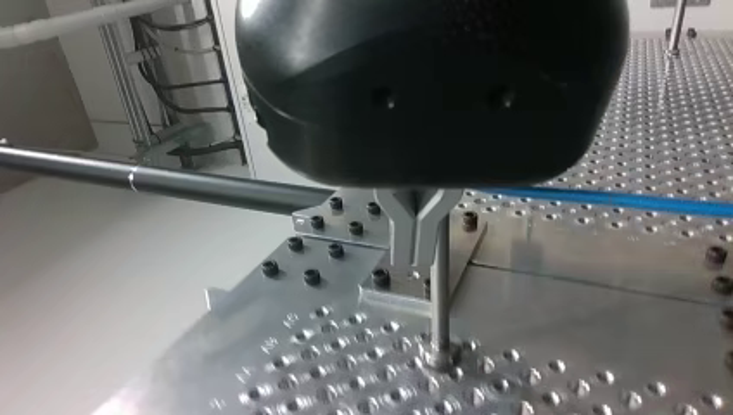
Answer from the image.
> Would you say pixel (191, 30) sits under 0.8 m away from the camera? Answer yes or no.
no
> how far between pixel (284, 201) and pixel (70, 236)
1.75 m
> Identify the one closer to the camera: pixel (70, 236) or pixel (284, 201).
pixel (284, 201)
